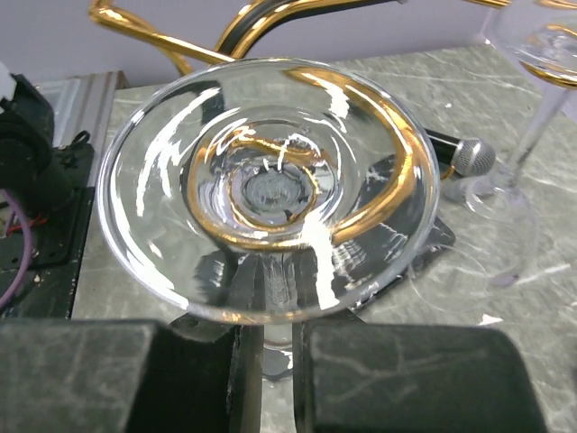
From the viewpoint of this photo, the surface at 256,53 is 65 centimetres away.
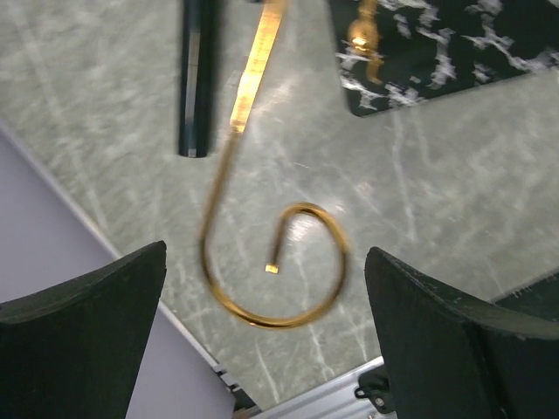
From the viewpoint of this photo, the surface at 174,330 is 49 centimetres away.
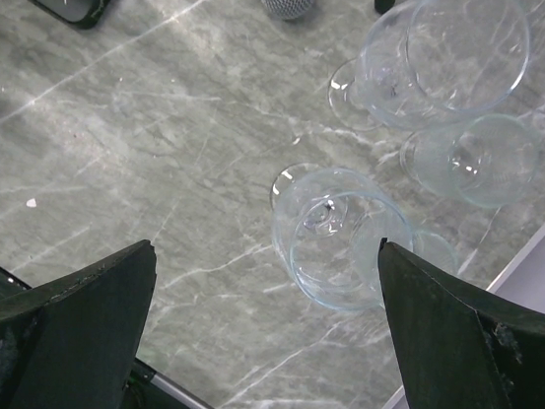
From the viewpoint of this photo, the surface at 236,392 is 42 centimetres away.
